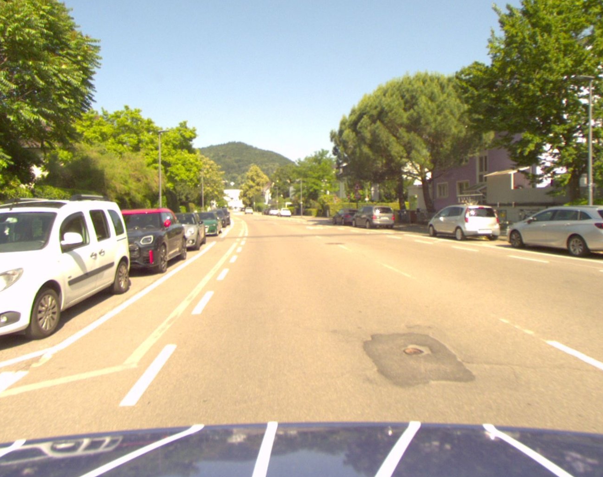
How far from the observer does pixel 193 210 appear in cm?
5719

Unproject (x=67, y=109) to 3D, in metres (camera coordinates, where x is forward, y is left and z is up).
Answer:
(12.88, 7.65, 4.16)

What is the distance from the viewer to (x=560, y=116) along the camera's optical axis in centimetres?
2003

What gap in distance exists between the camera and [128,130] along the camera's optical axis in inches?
1205

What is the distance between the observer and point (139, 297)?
26.7 feet

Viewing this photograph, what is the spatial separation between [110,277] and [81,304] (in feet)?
3.66

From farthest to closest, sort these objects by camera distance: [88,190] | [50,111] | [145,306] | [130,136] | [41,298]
[130,136]
[88,190]
[50,111]
[145,306]
[41,298]

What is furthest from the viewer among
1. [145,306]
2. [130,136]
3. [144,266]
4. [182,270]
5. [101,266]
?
[130,136]

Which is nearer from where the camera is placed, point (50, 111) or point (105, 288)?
point (105, 288)

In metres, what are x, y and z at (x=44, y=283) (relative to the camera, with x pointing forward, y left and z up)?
(5.07, 3.23, -0.56)

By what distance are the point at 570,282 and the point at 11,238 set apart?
34.7 feet

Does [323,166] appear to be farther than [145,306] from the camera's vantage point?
Yes

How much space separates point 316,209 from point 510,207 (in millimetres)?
39437

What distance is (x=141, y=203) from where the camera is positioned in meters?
23.0

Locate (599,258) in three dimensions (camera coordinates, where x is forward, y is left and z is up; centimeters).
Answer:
(1323, -875, -55)

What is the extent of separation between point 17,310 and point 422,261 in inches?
410

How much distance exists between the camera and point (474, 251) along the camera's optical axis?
49.7ft

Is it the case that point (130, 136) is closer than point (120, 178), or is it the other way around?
point (120, 178)

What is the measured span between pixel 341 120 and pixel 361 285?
109ft

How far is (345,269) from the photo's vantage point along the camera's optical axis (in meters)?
11.0

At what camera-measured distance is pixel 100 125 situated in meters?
29.1

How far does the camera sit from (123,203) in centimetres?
2134

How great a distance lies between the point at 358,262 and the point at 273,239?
9.73 metres
